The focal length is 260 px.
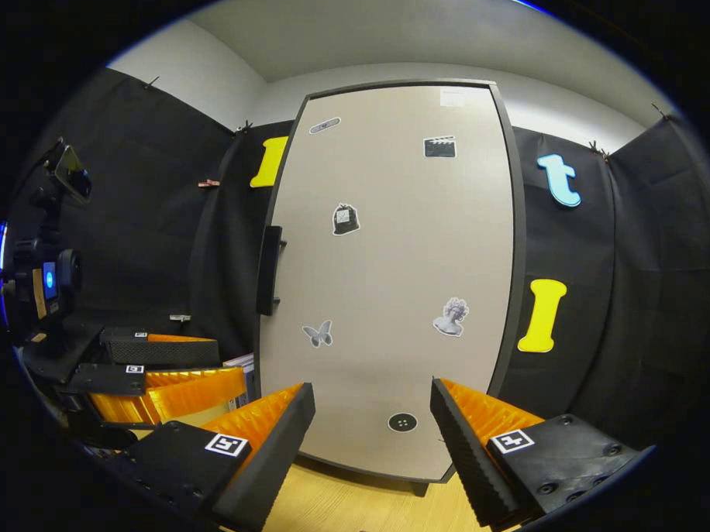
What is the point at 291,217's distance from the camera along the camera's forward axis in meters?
0.37

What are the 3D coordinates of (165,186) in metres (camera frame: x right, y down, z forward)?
(-0.838, -0.401, 0.797)

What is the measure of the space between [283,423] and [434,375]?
0.23 meters

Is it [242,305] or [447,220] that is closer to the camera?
[447,220]

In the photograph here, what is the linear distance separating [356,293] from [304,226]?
0.14 m

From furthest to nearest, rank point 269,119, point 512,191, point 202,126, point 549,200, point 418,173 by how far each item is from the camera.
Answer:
point 269,119, point 202,126, point 549,200, point 418,173, point 512,191

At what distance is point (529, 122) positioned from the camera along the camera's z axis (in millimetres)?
690

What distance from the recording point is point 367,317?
30.3 cm

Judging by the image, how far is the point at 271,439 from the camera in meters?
0.07

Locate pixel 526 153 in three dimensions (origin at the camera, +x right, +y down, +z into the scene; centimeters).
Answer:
(64.2, -49.3, 68.1)

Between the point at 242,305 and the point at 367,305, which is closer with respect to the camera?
the point at 367,305

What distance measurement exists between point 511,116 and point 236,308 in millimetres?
1521

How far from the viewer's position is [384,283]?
298mm

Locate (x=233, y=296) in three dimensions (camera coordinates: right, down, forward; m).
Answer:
(-0.518, 0.146, 0.960)

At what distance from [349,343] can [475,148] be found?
337 mm

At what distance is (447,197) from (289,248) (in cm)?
23.5

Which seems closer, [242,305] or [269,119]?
[242,305]

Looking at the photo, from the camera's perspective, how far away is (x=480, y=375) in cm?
23.9

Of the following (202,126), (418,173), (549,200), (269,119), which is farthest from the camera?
(269,119)

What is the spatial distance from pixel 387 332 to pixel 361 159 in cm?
27.3

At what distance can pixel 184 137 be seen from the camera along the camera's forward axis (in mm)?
793

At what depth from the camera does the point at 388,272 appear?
297 millimetres

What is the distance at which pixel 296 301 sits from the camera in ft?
1.14
